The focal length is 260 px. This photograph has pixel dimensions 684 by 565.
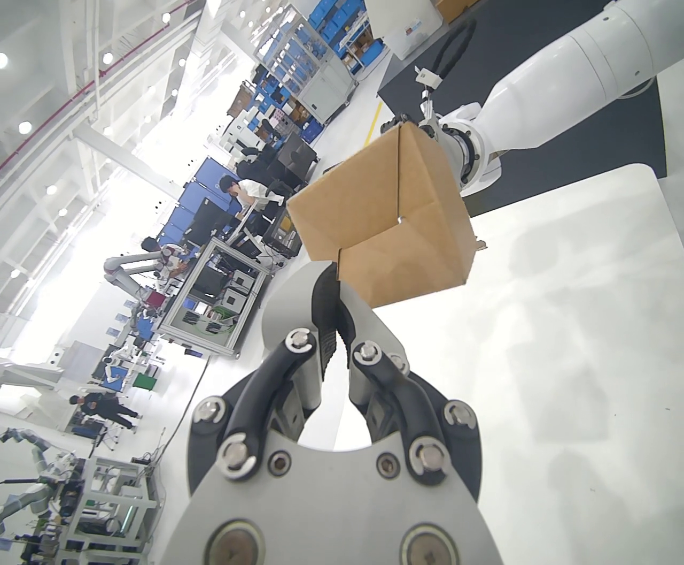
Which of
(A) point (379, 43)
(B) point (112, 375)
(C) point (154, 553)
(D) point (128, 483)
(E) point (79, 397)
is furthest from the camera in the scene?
(B) point (112, 375)

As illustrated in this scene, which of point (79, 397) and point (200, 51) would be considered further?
point (200, 51)

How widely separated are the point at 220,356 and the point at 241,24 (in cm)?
837.4

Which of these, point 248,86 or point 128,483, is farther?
point 248,86

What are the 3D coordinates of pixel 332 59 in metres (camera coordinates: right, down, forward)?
(-0.015, -4.793, 5.202)

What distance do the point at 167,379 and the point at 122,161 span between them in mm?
5162

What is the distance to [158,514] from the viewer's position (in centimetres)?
261.6

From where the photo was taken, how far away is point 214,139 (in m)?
6.75

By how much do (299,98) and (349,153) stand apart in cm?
302.1

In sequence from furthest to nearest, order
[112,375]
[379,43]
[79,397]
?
[112,375], [379,43], [79,397]

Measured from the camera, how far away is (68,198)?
6168 millimetres

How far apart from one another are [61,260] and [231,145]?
19.871ft

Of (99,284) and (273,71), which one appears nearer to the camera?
(273,71)

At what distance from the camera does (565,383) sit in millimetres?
340

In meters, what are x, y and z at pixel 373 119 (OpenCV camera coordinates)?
(0.577, -2.364, 3.562)

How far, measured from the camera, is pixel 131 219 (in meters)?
6.75

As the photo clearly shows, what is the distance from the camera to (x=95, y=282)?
6518 mm

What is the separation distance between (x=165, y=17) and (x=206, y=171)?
3.60 m

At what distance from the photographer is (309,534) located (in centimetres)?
5.5

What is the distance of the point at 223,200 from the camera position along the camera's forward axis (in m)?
6.61

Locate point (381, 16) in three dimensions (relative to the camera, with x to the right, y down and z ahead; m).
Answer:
(0.159, -0.883, 0.778)

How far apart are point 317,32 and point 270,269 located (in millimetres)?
5299

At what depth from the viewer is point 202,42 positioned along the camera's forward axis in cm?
619.7
